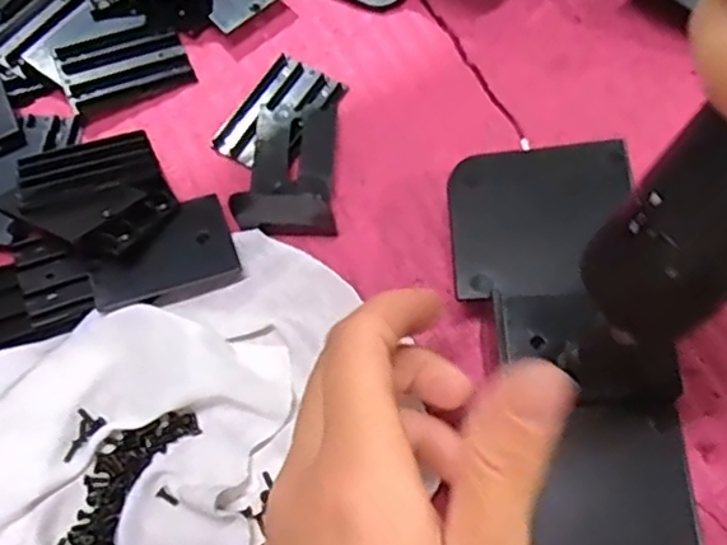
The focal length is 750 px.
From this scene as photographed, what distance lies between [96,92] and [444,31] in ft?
0.512

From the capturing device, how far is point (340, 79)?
0.332m

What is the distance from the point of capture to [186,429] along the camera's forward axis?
0.274m

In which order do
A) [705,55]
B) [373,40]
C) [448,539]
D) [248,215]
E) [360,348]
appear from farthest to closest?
[373,40], [248,215], [360,348], [448,539], [705,55]

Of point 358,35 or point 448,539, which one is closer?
point 448,539

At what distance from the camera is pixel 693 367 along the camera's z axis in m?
0.275

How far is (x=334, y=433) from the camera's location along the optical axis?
0.618ft

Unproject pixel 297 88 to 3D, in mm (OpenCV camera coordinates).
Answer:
(-28, -79, 320)

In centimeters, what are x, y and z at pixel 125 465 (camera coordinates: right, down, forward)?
(-8.5, 6.9, 26.8)

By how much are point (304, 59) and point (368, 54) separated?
0.029 m

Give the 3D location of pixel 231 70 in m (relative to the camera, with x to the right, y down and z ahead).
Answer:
(-0.060, -0.091, 0.339)

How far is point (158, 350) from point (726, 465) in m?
0.206

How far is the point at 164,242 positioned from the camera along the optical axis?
0.289m

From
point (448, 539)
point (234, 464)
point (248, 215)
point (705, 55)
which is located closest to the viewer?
point (705, 55)

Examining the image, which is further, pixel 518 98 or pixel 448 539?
pixel 518 98

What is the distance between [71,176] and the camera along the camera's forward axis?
294 mm

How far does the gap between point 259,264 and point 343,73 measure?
0.324 feet

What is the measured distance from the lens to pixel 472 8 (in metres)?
0.340

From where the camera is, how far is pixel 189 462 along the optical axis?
0.882 ft

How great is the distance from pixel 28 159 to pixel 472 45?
19.5cm

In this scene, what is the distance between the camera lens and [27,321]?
27.9 cm

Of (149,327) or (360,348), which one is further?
(149,327)
